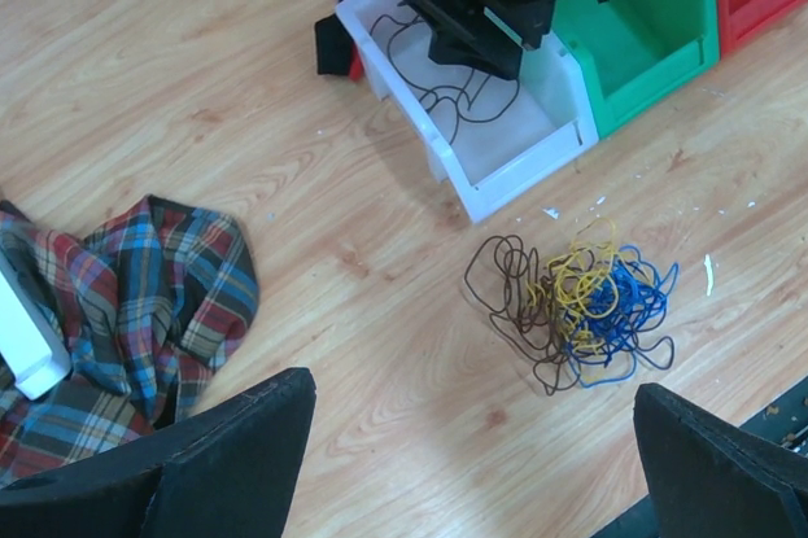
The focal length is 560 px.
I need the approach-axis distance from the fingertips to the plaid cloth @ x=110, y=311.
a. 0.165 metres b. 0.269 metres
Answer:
a. 0.165 metres
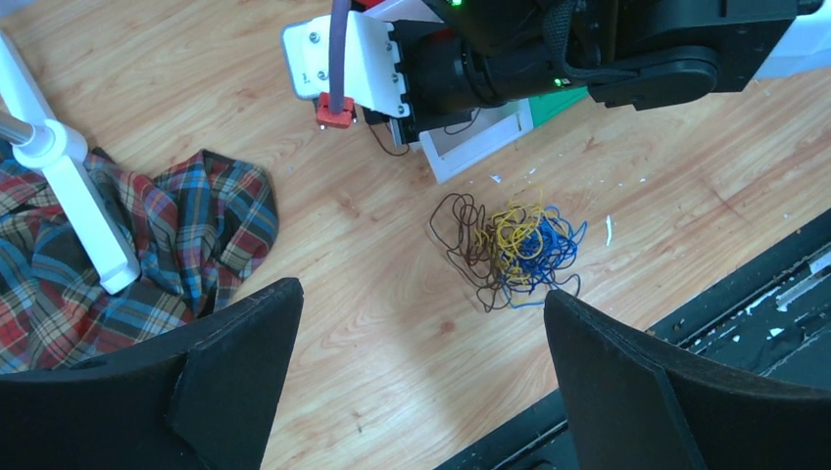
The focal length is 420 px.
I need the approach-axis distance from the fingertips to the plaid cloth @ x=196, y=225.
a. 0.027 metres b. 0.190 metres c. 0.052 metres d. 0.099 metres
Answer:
b. 0.190 metres
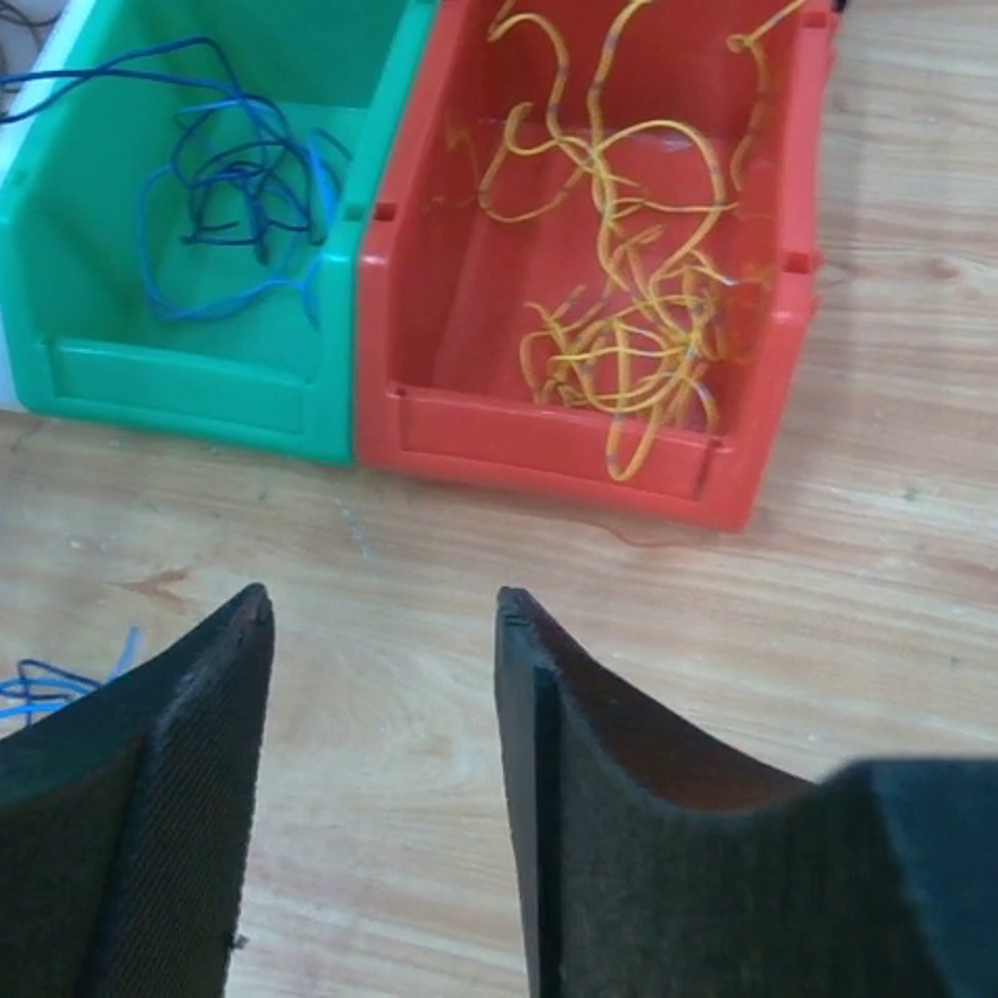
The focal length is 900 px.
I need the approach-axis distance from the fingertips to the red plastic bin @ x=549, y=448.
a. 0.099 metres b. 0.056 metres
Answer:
a. 0.099 metres
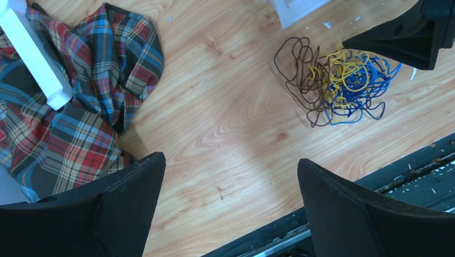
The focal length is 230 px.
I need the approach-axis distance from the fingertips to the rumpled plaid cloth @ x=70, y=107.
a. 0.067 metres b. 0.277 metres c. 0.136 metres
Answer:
c. 0.136 metres
